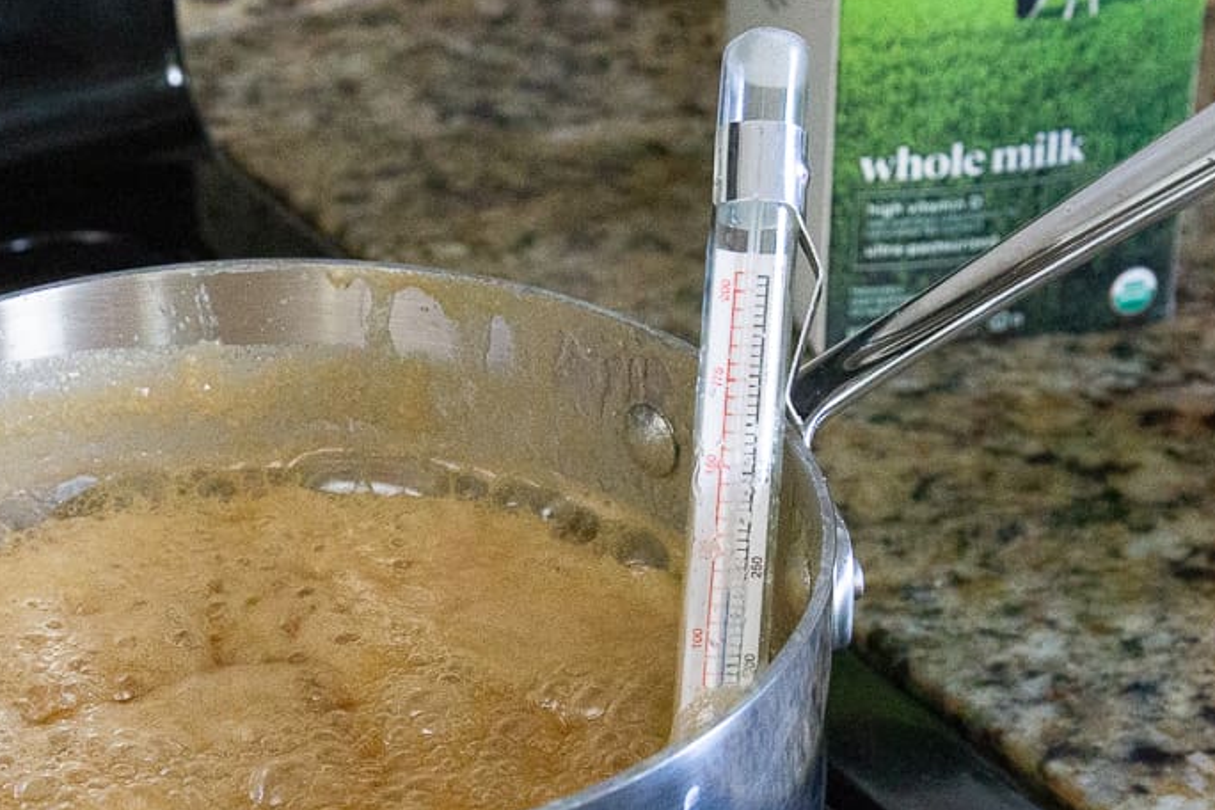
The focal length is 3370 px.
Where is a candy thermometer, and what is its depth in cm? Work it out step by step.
Pixel: (741, 359)
Endpoints: (709, 711), (766, 27)
Span in pixels = √((766 − 709)² + (711 − 27)²) = 686 px
True span ≈ 13.0 cm
Depth = focal length × true span ÷ span in pixels = 3370 × 13.0 ÷ 686 = 63.9 cm
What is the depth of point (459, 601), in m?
0.74
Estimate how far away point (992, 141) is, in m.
0.90
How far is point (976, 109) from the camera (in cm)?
88.8
